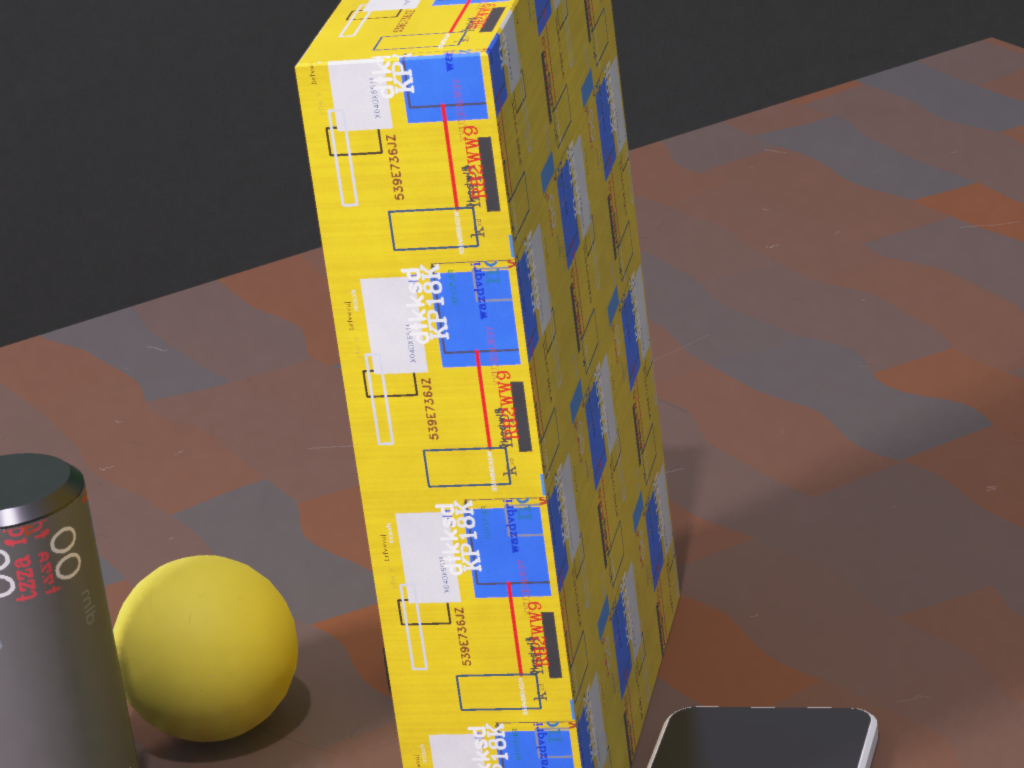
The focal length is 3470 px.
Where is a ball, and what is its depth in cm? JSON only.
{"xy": [205, 648], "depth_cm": 121.4}
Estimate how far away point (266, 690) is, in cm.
122.8
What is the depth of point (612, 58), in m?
1.216
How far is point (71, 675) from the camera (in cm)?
115.8
